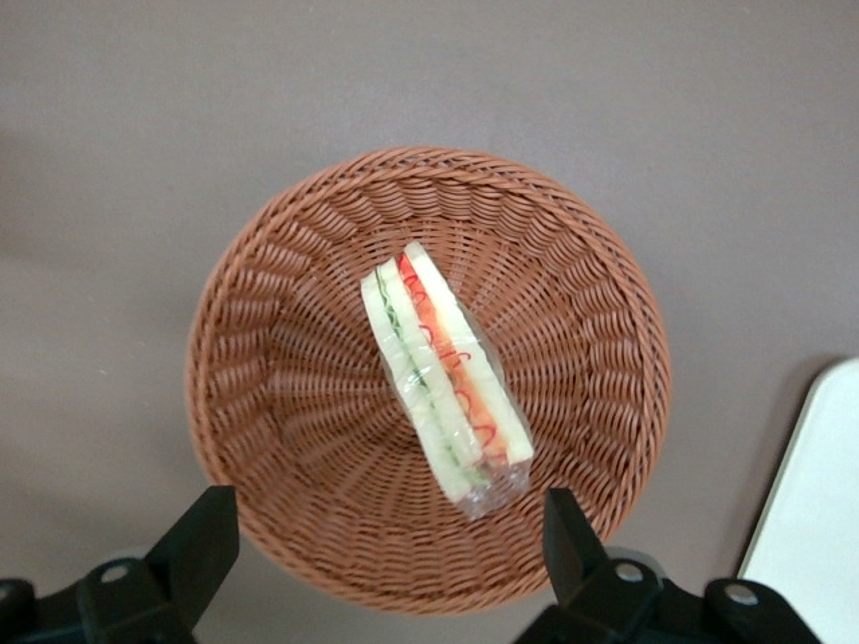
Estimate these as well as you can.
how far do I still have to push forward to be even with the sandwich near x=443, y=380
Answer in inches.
Around 4.1 in to go.
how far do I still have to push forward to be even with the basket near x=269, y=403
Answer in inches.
Around 7.6 in to go.
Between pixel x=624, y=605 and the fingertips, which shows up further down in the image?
In the image, pixel x=624, y=605 appears further down.
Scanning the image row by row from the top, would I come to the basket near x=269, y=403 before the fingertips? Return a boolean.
True.
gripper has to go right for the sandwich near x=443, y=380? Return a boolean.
true
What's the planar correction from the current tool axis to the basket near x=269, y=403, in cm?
It's 10.0 cm left and 3.1 cm down in the gripper's frame.
